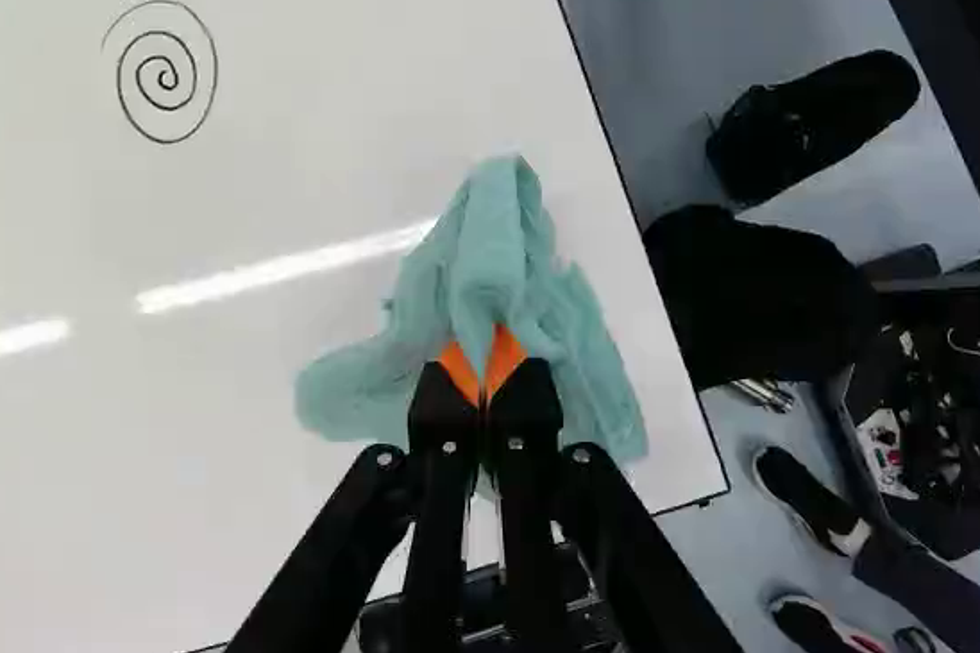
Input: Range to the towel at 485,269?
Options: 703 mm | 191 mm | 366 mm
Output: 191 mm
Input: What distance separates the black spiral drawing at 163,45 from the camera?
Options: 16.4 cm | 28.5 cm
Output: 28.5 cm
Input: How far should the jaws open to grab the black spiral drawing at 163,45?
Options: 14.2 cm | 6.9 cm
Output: 6.9 cm
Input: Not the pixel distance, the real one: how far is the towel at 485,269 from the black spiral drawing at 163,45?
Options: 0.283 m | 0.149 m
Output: 0.283 m
